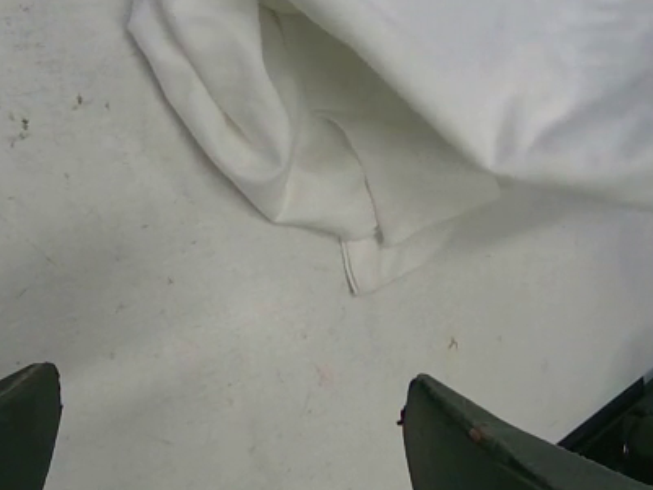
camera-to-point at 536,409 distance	439 mm.
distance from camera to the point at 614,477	89 mm.
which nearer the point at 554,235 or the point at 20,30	The point at 20,30.
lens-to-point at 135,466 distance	250 mm.
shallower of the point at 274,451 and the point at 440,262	The point at 274,451.
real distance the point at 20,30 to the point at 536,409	379 mm.
